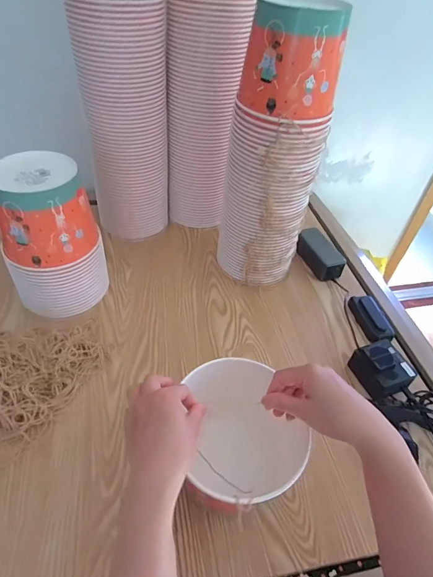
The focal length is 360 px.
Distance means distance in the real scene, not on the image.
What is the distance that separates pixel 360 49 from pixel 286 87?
103.4cm

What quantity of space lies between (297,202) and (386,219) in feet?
2.897

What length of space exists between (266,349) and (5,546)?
0.445 metres

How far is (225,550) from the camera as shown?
1.469 ft

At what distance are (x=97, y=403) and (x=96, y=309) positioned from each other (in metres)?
0.184

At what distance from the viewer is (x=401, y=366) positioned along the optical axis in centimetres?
59.4

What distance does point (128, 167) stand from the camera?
737 millimetres

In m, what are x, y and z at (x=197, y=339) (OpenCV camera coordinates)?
(-0.034, 0.091, 0.653)

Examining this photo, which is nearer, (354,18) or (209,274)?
(209,274)

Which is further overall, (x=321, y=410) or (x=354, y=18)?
(x=354, y=18)

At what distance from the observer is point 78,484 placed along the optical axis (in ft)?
1.565

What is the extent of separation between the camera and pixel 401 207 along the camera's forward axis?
4.380 ft

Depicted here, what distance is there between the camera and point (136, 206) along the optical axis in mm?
793

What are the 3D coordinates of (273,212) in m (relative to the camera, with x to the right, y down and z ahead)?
(0.100, -0.134, 0.625)

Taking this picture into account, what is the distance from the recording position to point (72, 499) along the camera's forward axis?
46.5 cm

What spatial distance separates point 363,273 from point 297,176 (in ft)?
1.128

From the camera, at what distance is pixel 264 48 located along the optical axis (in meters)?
0.485

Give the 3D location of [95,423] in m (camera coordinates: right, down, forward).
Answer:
(-0.178, 0.197, 0.531)

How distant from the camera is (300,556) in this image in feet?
1.466

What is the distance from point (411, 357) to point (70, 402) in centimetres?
59.4

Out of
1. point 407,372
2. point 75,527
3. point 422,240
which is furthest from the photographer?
point 422,240

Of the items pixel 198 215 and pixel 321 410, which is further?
pixel 198 215

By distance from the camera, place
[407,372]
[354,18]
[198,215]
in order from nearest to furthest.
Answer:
1. [407,372]
2. [198,215]
3. [354,18]
